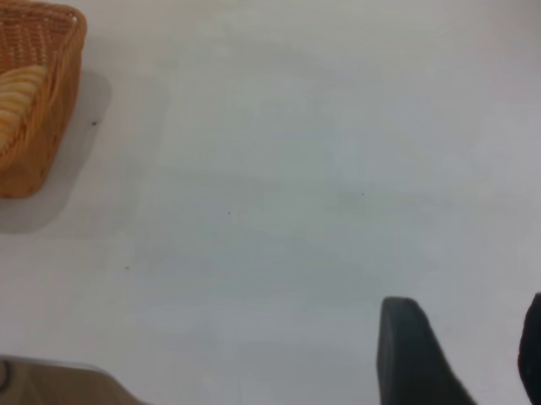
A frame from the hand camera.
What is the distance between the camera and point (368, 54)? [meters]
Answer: 0.601 meters.
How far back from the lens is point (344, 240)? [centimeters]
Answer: 47.5 centimeters.
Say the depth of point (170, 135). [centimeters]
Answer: 53.1 centimeters.
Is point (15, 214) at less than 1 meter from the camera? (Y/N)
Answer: Y.
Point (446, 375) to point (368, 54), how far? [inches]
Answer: 21.9 inches.
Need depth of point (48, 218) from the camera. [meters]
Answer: 0.477 meters.
